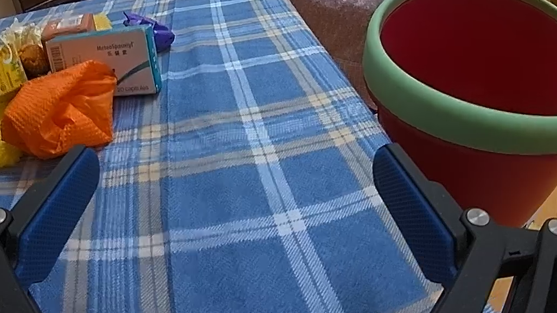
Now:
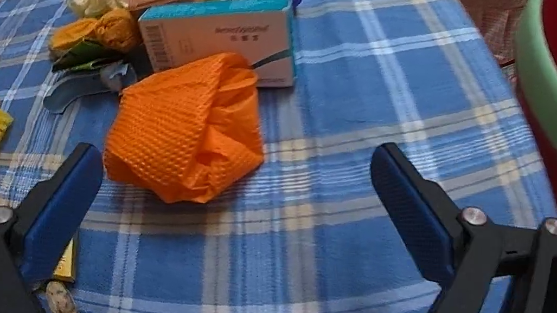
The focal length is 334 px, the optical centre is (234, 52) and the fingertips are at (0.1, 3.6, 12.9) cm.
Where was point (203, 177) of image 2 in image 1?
[57, 134]
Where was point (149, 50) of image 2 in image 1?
[52, 66]
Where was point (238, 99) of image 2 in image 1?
[99, 92]
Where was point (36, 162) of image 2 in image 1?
out of view
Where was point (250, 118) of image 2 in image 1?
[105, 106]
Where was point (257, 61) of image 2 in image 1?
[127, 72]
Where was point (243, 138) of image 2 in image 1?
[95, 117]
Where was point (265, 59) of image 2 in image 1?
[132, 70]
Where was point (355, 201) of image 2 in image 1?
[196, 160]
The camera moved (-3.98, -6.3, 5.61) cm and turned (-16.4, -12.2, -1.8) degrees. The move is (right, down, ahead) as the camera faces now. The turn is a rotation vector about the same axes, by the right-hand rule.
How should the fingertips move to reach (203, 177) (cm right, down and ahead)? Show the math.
In image 1: (57, 134)
Lens distortion: large, but it has little effect on this depth
Corrected for the turn = (57, 134) rotated by (16.4, 12.2, 1.8) degrees = (143, 30)
Shift in y = 30 - 177 = -147 px
Pixels from centre = 30 - 52 = -22 px
Depth = (focal length * move down - pixels from centre * move ahead) / shift = (334 * (-6.3) - (-22) * 5.61) / (-147) = (-2104.2 - (-123.42)) / (-147) = -1980.78 / (-147) = 13.5 cm
Right of the camera: about -1.3 cm
Down from the camera: about 5.3 cm
Offset = (right, down, depth) - fingertips = (-1.3, 5.3, 13.5) - (0.1, 3.6, 12.9) = (-1.4, 1.7, 0.6) cm
If I closed now, would that point be between the fingertips? maybe
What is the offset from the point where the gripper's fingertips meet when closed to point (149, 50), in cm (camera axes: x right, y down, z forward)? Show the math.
In image 1: (52, 66)
Lens distortion: large, but it has little effect on this depth
Corrected for the turn = (52, 66) rotated by (16.4, 12.2, 1.8) degrees = (133, -33)
Shift in y = -33 - 50 = -83 px
Pixels from centre = -33 - 52 = -85 px
Depth = (focal length * move down - pixels from centre * move ahead) / shift = (334 * (-6.3) - (-85) * 5.61) / (-83) = (-2104.2 - (-476.85)) / (-83) = -1627.35 / (-83) = 19.6 cm
Right of the camera = (x - centre x) * depth / focal length = (149 - 234) * 19.6 / 334 = -5.0 cm
Down from the camera = (y - centre y) * depth / focal length = (50 - 52) * 19.6 / 334 = -0.1 cm
Offset = (right, down, depth) - fingertips = (-5.0, -0.1, 19.6) - (0.1, 3.6, 12.9) = (-5.1, -3.7, 6.7) cm
If I closed now, would that point be between the fingertips? no
